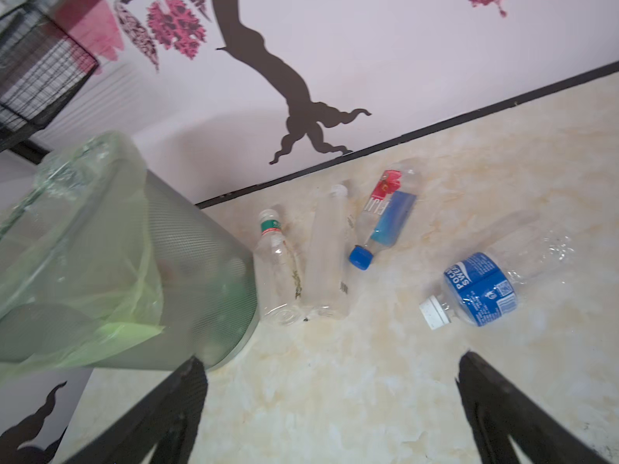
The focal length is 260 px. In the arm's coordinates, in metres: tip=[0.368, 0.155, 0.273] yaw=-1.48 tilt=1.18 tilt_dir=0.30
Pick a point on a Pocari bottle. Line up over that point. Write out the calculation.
Pocari bottle: pixel (482, 288)
Going straight down, the gripper lands at: (438, 410)
Error right in the picture: about 0.074 m
Error up in the picture: about 0.090 m
Picture right, in the arm's axes = (cos(yaw), sin(yaw)) = (cos(-1.48), sin(-1.48)) = (0.091, -0.996)
Picture up, in the arm's axes = (-sin(yaw), cos(yaw)) = (0.996, 0.091)
Move = error right * picture right + error up * picture up = 0.074 * (0.091, -0.996) + 0.090 * (0.996, 0.091) = (0.096, -0.066) m
Target = tip + move = (0.368, 0.155) + (0.096, -0.066) = (0.464, 0.089) m
Length of the move = sqrt(0.096^2 + (-0.066)^2) = 0.116 m
Already lined up (within 0.02 m)? 0.116 >= 0.02, so no
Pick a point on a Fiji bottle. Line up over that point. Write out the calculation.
Fiji bottle: pixel (389, 212)
Going straight down, the gripper lands at: (438, 410)
Error right in the picture: about -0.004 m
Error up in the picture: about 0.216 m
Picture right, in the arm's axes = (cos(yaw), sin(yaw)) = (cos(-1.48), sin(-1.48)) = (0.091, -0.996)
Picture up, in the arm's axes = (-sin(yaw), cos(yaw)) = (0.996, 0.091)
Move = error right * picture right + error up * picture up = -0.004 * (0.091, -0.996) + 0.216 * (0.996, 0.091) = (0.215, 0.024) m
Target = tip + move = (0.368, 0.155) + (0.215, 0.024) = (0.583, 0.179) m
Length of the move = sqrt(0.215^2 + 0.024^2) = 0.216 m
Already lined up (within 0.02 m)? 0.216 >= 0.02, so no
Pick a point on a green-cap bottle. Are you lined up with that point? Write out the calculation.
Green-cap bottle: pixel (276, 276)
Going straight down, the gripper lands at: (438, 410)
Error right in the picture: about -0.185 m
Error up in the picture: about 0.160 m
Picture right, in the arm's axes = (cos(yaw), sin(yaw)) = (cos(-1.48), sin(-1.48)) = (0.091, -0.996)
Picture up, in the arm's axes = (-sin(yaw), cos(yaw)) = (0.996, 0.091)
Move = error right * picture right + error up * picture up = -0.185 * (0.091, -0.996) + 0.160 * (0.996, 0.091) = (0.143, 0.199) m
Target = tip + move = (0.368, 0.155) + (0.143, 0.199) = (0.511, 0.354) m
Length of the move = sqrt(0.143^2 + 0.199^2) = 0.245 m
Lined up (within 0.02 m)? 0.245 >= 0.02, so no
